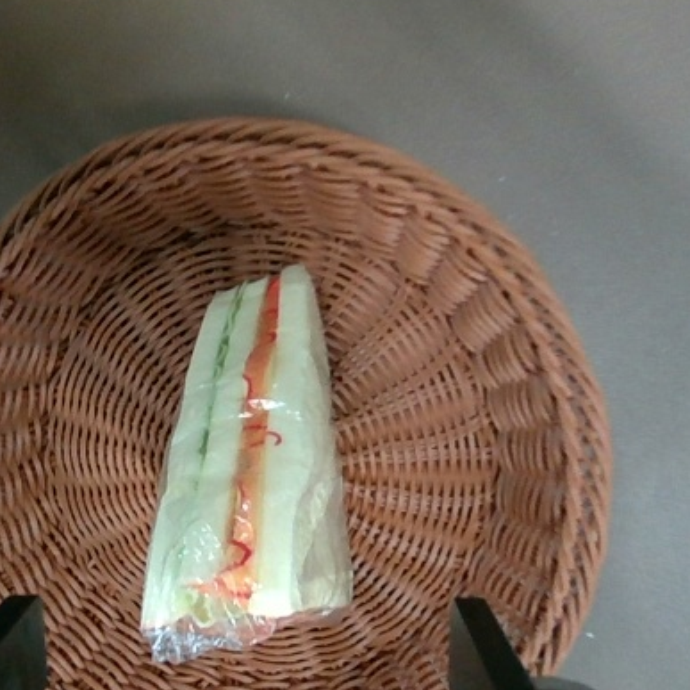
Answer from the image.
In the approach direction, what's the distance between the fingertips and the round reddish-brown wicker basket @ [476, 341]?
136 mm
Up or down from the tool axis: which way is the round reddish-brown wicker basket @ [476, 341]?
up
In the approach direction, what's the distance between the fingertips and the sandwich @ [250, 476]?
68 mm
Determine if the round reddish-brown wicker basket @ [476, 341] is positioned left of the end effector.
no
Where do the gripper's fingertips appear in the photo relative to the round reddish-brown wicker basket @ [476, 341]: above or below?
below
